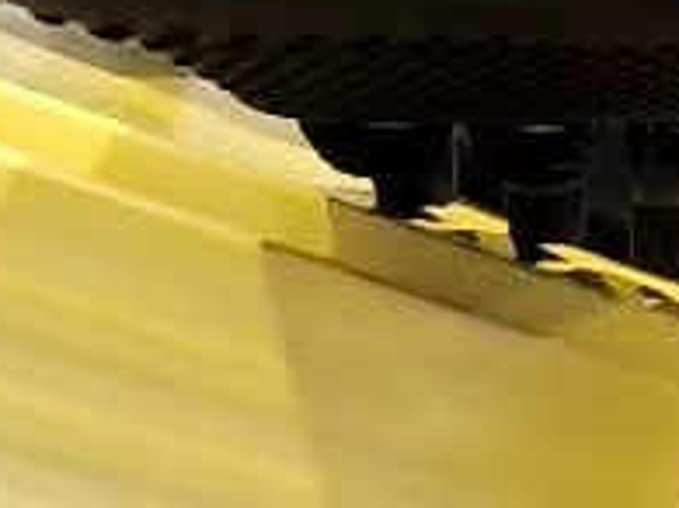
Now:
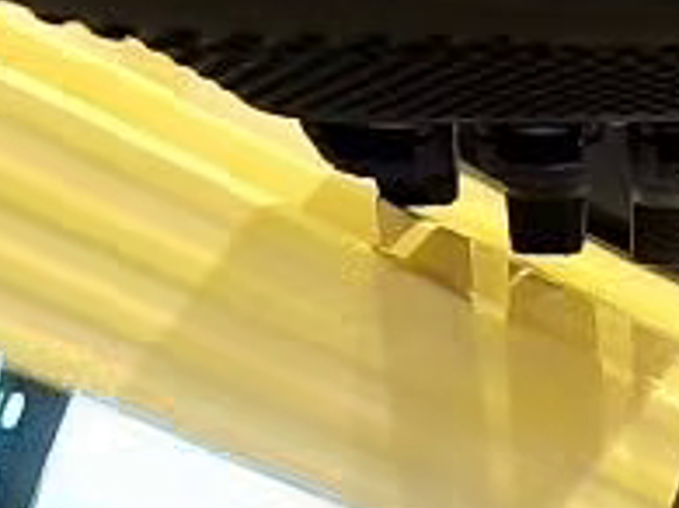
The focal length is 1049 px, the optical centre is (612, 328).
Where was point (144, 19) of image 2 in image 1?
on the gripper
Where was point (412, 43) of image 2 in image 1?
on the gripper
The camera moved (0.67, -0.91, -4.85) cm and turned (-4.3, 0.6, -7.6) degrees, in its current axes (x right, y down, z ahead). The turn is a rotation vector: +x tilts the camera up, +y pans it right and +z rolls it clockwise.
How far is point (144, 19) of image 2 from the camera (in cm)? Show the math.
Match in image 1: it moves with the camera, so can't triangulate
Estimated depth: about 6.9 cm
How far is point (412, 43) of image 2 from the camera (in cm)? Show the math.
Match in image 1: it moves with the camera, so can't triangulate
Estimated depth: about 7.2 cm
